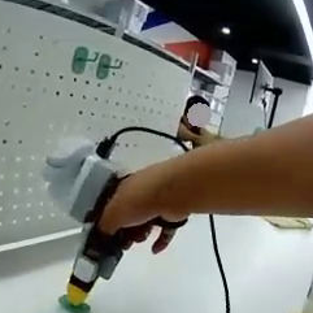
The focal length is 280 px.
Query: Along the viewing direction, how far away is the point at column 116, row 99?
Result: 0.495 m.
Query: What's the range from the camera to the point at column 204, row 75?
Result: 4.358 m.
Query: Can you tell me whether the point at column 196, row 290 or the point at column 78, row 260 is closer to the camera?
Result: The point at column 78, row 260.
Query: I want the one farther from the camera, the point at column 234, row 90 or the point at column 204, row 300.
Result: The point at column 234, row 90.
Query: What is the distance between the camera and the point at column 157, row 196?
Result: 0.244 m.
